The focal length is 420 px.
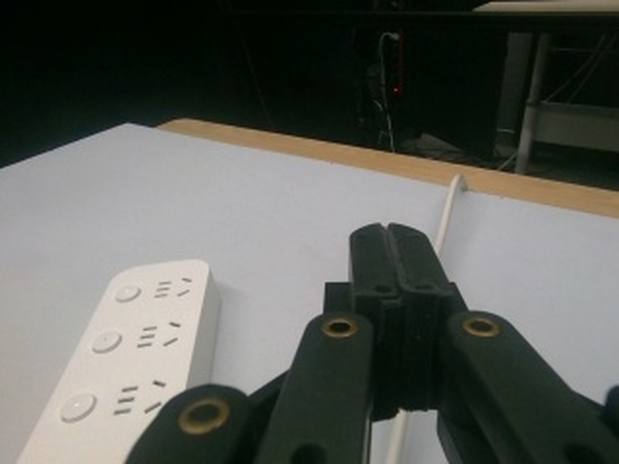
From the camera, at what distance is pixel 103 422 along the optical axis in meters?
0.204

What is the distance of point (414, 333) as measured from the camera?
77 mm

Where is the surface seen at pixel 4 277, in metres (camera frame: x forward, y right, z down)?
(0.369, -0.254, 0.038)

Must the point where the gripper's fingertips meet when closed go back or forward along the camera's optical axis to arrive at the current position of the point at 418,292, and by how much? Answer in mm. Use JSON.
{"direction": "back", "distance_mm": 35}

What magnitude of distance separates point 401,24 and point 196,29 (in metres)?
0.654

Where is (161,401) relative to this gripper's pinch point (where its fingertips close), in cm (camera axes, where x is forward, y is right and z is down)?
(10.0, -8.9, 7.7)

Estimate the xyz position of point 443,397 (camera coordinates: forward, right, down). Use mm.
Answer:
(74, 24, 30)

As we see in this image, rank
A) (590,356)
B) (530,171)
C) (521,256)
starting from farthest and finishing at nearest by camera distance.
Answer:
(530,171), (521,256), (590,356)

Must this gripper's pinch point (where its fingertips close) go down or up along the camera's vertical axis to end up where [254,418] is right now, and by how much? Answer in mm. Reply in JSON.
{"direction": "down", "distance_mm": 19}

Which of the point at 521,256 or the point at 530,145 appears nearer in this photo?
the point at 521,256

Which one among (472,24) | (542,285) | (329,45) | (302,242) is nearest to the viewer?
(542,285)

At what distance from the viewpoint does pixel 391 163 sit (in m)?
0.521

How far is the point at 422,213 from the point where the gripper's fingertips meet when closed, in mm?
295

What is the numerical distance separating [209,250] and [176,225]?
0.063m

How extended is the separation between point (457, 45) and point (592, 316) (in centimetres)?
194.5

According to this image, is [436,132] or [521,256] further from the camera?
[436,132]

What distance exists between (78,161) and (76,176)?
0.061 meters

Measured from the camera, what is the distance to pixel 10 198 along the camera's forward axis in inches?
19.95

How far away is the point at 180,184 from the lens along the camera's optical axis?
50.0cm

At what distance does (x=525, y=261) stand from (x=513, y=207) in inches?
3.40

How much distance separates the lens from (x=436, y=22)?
1026 millimetres

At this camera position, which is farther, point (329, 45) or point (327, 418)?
point (329, 45)

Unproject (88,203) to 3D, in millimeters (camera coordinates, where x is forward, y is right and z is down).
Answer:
(476, -240, -31)

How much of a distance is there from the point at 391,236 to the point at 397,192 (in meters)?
0.333

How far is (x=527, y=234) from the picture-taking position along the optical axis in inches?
13.49

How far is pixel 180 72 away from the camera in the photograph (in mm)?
1295

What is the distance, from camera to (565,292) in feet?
0.925
